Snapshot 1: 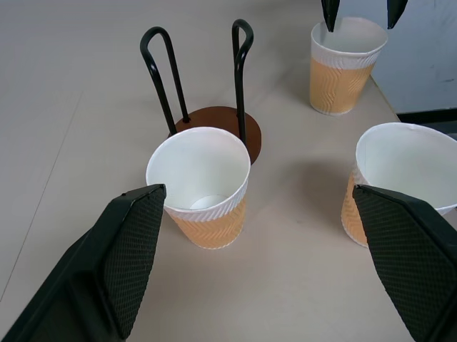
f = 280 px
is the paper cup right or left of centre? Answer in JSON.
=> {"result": "right"}
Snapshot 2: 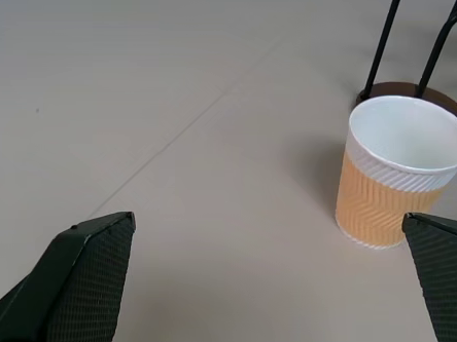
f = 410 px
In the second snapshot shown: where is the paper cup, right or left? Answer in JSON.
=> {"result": "right"}
